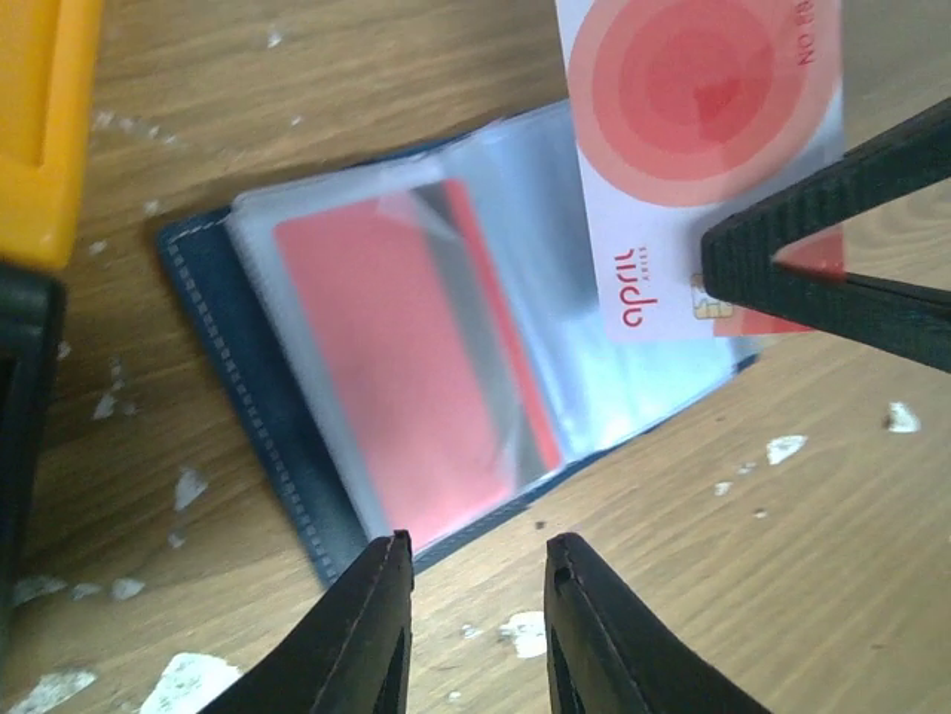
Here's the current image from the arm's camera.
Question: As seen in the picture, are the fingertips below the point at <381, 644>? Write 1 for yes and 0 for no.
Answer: 0.

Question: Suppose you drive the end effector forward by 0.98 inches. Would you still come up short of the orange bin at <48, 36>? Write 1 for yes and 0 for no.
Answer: 1

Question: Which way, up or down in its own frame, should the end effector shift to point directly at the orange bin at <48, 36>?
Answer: Up.

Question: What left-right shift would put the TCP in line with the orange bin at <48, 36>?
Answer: 0.075 metres to the left.

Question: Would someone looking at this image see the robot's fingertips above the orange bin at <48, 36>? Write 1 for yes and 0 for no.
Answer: 0.

